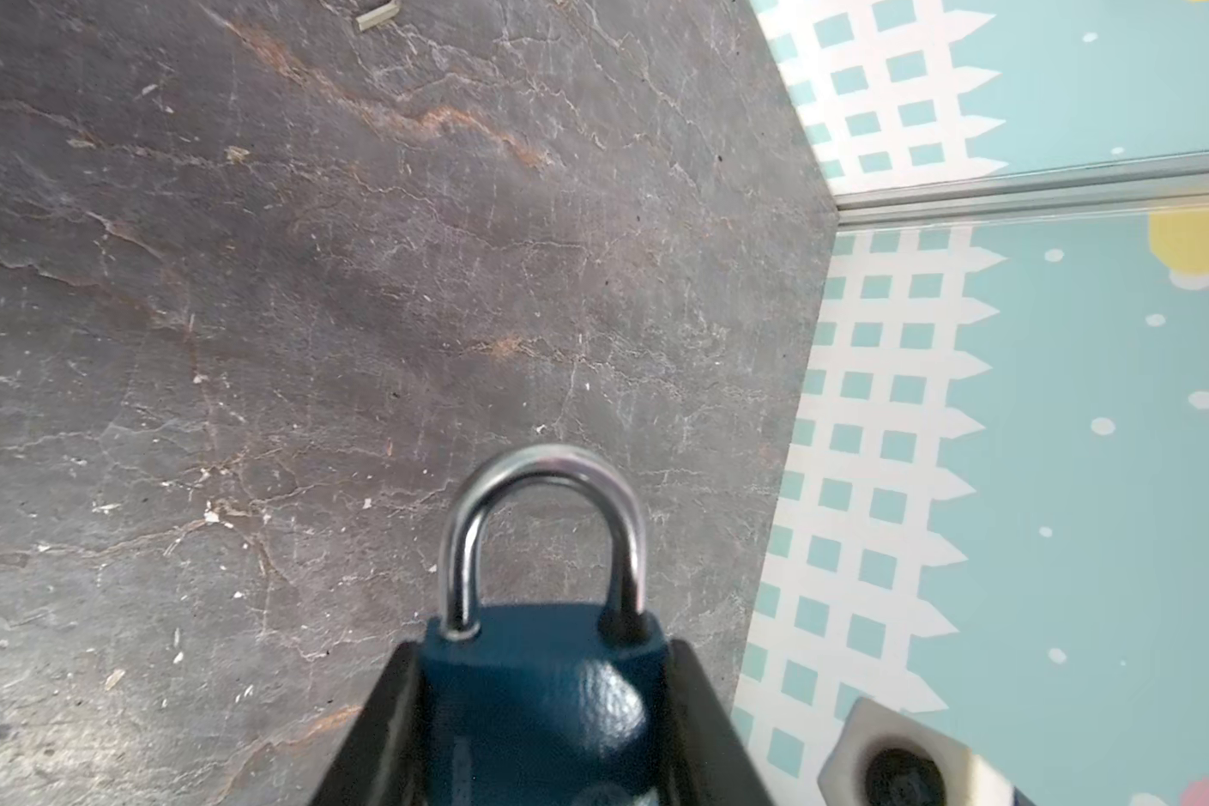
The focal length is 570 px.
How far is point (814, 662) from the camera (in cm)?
56.7
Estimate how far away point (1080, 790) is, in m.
0.43
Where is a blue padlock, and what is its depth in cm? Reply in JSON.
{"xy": [548, 677], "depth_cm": 8.1}
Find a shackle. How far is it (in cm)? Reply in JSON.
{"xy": [548, 463], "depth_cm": 8.6}
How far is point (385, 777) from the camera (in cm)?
6.7
